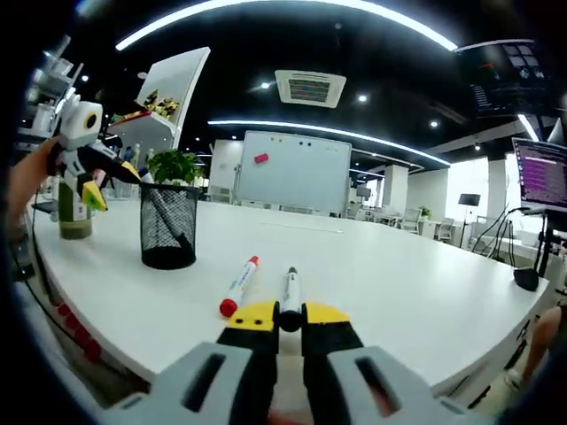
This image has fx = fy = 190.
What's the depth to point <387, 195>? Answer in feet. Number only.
19.4
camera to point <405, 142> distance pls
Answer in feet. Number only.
13.7
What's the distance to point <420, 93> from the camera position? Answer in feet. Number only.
7.2
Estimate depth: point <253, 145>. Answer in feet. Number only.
4.7
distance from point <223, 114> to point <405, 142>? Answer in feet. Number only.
15.8
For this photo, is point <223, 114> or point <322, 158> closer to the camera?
point <322, 158>
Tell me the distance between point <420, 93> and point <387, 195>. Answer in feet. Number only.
13.6
